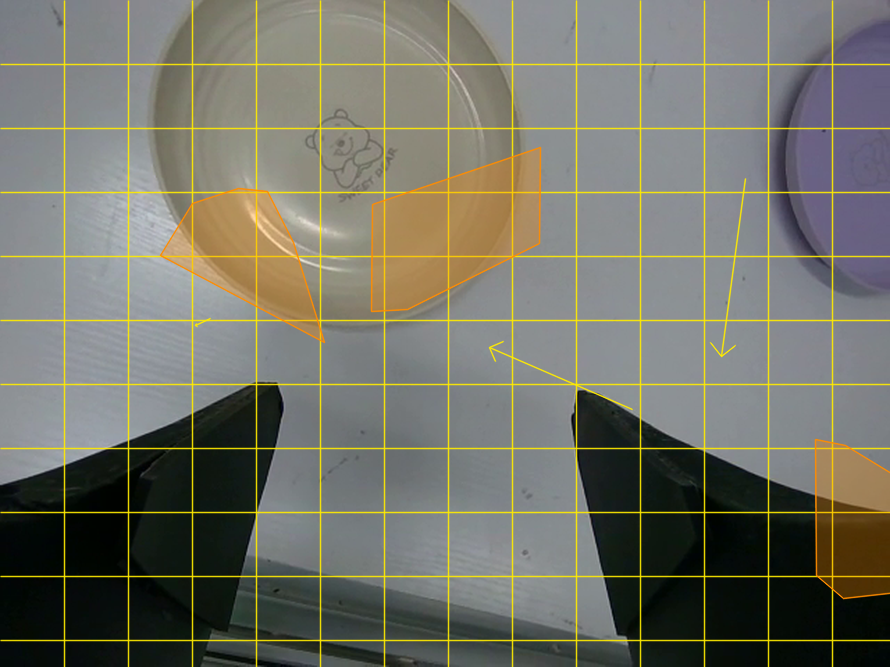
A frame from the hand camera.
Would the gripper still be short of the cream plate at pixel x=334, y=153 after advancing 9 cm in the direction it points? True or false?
true
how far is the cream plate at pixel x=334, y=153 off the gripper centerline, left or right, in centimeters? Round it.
left by 6 cm
